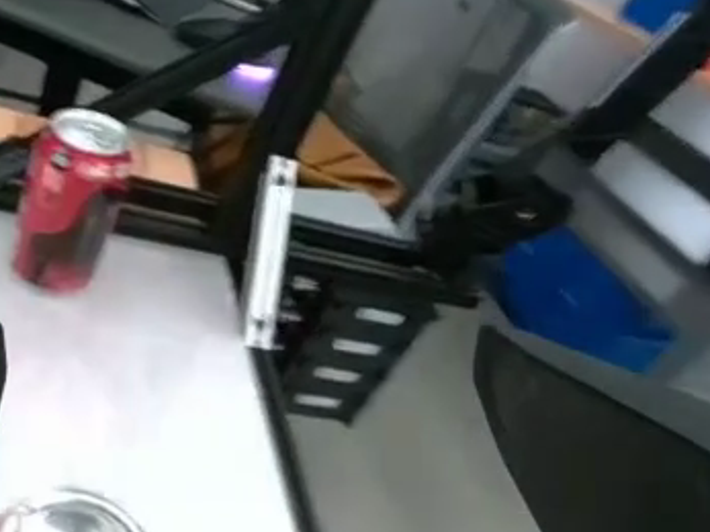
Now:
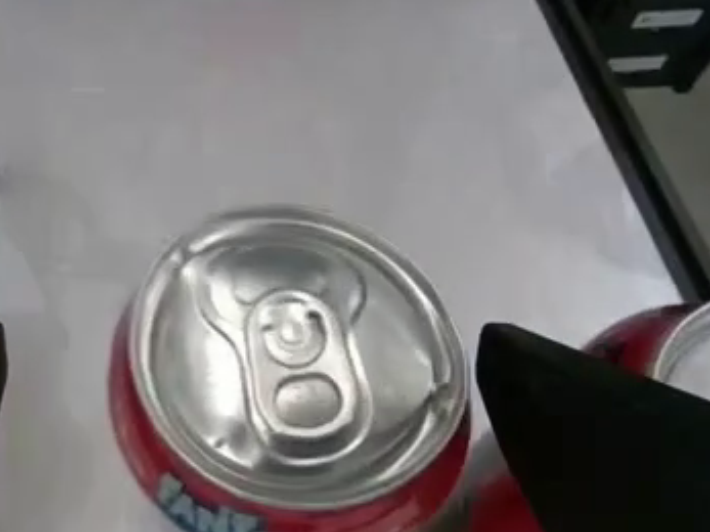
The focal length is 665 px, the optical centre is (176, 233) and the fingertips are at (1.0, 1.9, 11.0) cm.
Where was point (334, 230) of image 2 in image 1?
[108, 506]
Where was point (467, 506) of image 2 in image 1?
out of view
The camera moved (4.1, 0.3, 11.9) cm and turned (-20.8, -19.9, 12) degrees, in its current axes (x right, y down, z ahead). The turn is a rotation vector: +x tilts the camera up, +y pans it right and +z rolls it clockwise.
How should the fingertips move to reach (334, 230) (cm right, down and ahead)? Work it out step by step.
Match in image 1: (108, 506)
Lens distortion: small, but the parallax is too slight for a reliable depth
Depth ≈ 11.7 cm
Right of the camera = (x − centre x) × depth ÷ focal length = (334 − 176) × 11.7 ÷ 665 = 2.8 cm
Down from the camera = (y − centre y) × depth ÷ focal length = (230 − 233) × 11.7 ÷ 665 = -0.1 cm
Offset = (right, down, depth) − fingertips = (2.8, -0.1, 11.7) − (1.0, 1.9, 11.0) = (1.8, -2.0, 0.7) cm
Would the fingertips close on that exact spot? maybe
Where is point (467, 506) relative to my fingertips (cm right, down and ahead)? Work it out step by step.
Match in image 1: out of view, so can't triangulate
Depth ≈ 16.0 cm
Right of the camera = (x − centre x) × depth ÷ focal length = (467 − 176) × 16.0 ÷ 665 = 7.0 cm
Down from the camera = (y − centre y) × depth ÷ focal length = (506 − 233) × 16.0 ÷ 665 = 6.6 cm
Offset = (right, down, depth) − fingertips = (7.0, 6.6, 16.0) − (1.0, 1.9, 11.0) = (6.0, 4.7, 5.0) cm
Would the fingertips close on that exact spot? no
